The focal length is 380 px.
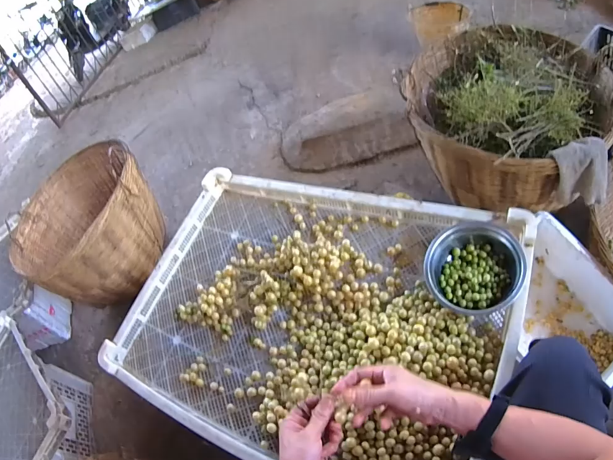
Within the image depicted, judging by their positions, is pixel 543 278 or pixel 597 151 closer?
pixel 597 151

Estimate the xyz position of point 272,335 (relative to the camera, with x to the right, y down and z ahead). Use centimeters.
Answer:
(-6.6, 21.1, 74.0)

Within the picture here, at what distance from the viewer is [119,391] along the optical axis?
3.682ft

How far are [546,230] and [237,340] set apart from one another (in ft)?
2.58

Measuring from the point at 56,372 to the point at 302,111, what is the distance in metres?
1.44

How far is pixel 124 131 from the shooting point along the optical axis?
2.19 metres

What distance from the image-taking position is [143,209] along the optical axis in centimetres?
117.7

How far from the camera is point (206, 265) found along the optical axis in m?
0.91

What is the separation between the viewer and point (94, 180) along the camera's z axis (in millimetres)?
1431

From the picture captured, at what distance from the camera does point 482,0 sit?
162.4cm

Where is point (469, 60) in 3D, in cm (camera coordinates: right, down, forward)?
(48.5, -49.1, 97.5)

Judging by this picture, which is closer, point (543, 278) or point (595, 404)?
point (595, 404)

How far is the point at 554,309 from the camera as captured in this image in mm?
811

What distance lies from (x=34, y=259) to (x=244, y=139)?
106.3 centimetres

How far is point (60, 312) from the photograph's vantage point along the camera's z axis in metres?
1.37

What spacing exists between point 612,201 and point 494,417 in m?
0.90

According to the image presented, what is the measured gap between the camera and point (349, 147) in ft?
4.48

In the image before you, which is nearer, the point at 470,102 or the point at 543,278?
the point at 470,102

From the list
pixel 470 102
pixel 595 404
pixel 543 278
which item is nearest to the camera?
pixel 595 404

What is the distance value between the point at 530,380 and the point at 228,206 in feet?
2.63

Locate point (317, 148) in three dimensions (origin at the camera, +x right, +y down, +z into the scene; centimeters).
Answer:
(4.2, -30.8, 143.6)

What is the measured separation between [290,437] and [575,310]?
31.28 inches

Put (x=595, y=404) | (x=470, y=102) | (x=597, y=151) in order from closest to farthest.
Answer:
(x=595, y=404), (x=597, y=151), (x=470, y=102)
